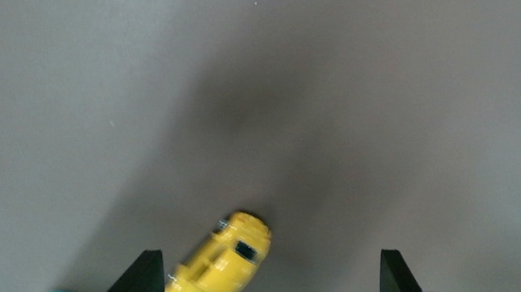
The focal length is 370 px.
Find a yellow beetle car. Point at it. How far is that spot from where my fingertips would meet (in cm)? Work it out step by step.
Where the fingertips would meet: at (272, 256), depth ≈ 16.4 cm
Yellow beetle car: at (222, 264), depth ≈ 29.8 cm
Ahead = object depth − fingertip depth = 29.8 − 16.4 = 13.4 cm
Right of the fingertips ≈ -5.0 cm
Down from the fingertips ≈ 5.7 cm
Distance = √(ahead² + right² + down²) = √(13.4² + (-5.0)² + 5.7²) = 15.4 cm
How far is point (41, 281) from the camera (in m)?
0.301
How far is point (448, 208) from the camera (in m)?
0.398
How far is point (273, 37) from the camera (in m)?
0.297
